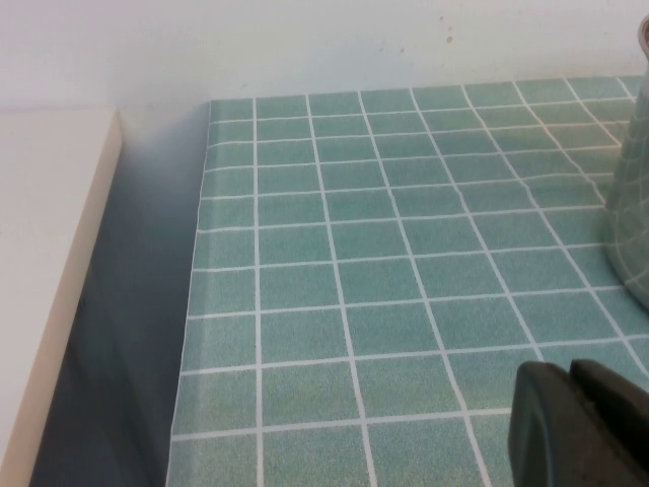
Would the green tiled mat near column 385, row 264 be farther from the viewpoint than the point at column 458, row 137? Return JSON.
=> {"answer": false}
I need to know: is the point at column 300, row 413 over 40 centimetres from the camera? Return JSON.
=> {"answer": false}
